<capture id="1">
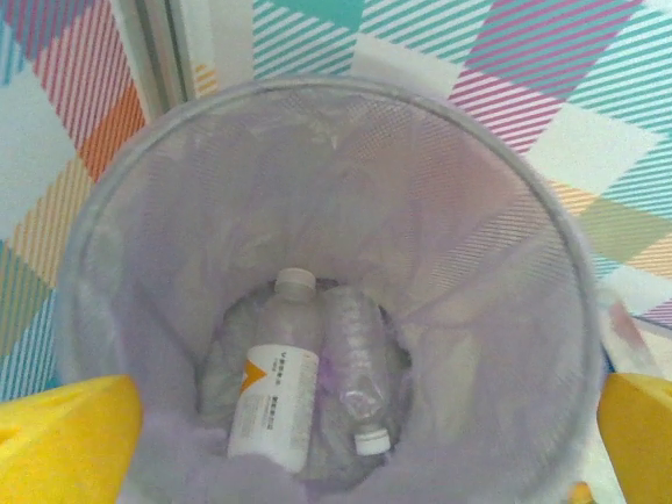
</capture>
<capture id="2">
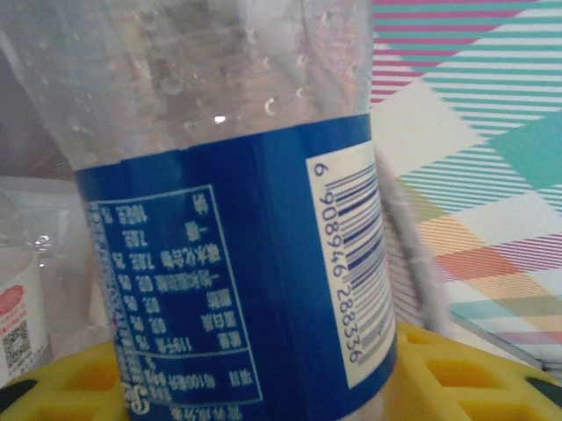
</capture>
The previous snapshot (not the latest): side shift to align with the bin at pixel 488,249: 3.2 inches right
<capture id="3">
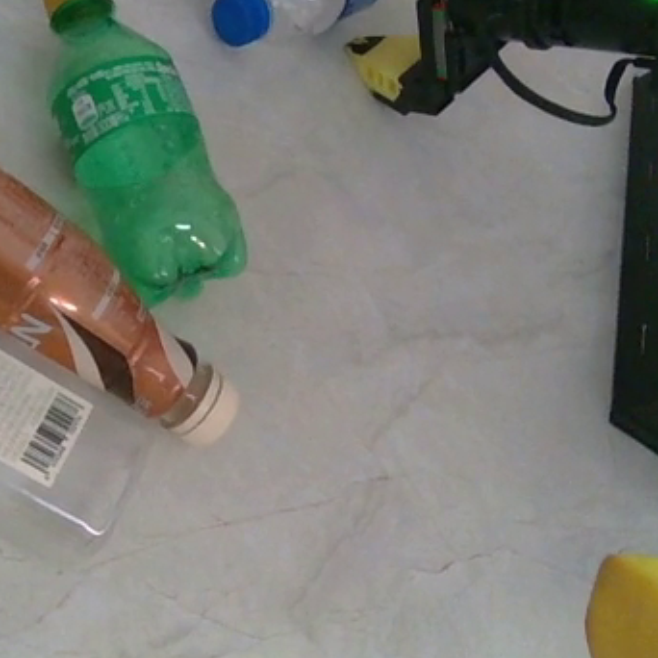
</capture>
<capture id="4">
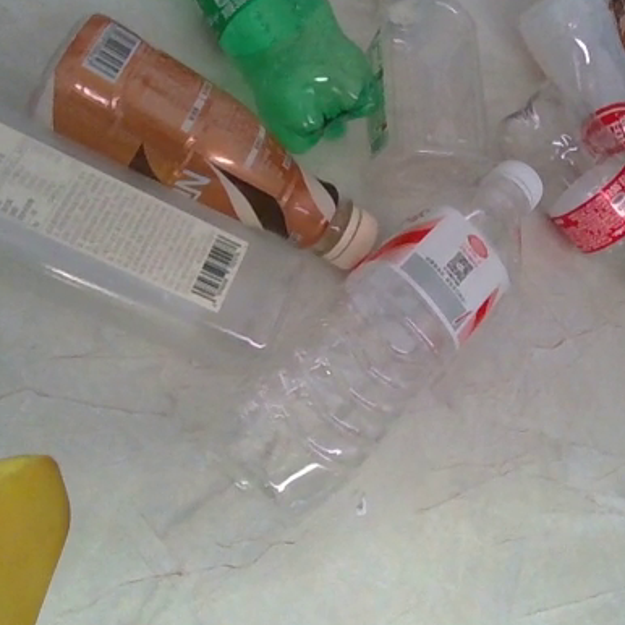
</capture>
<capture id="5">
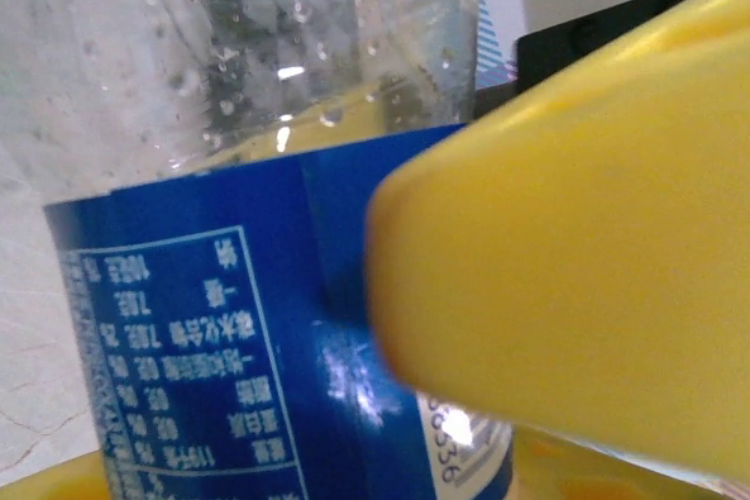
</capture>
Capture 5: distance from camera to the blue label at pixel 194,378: 2.0 inches
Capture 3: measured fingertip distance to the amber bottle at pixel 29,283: 7.8 inches
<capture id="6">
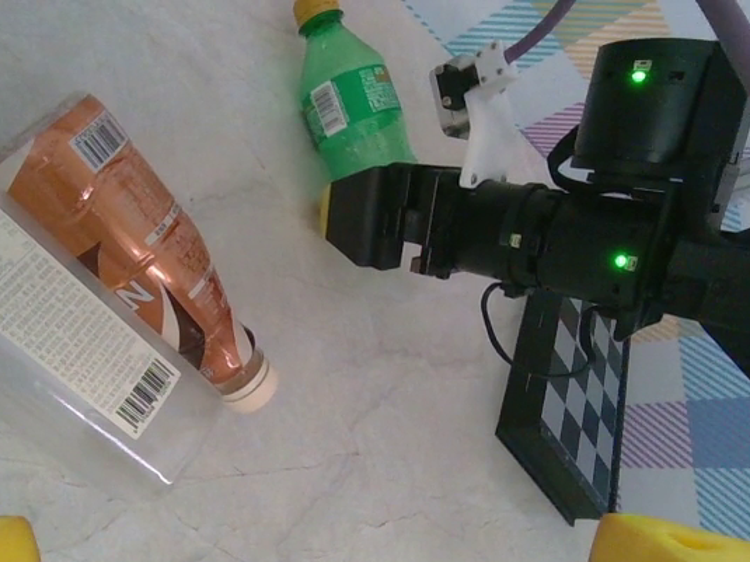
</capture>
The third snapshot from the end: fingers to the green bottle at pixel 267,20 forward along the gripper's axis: 10.1 inches
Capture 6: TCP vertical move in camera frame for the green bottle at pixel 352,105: up
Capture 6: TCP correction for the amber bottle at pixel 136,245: 2.7 inches left, then 0.3 inches up
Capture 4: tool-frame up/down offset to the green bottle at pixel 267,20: 1.5 inches up
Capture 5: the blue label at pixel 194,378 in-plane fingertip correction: 0.6 inches left, then 1.6 inches up
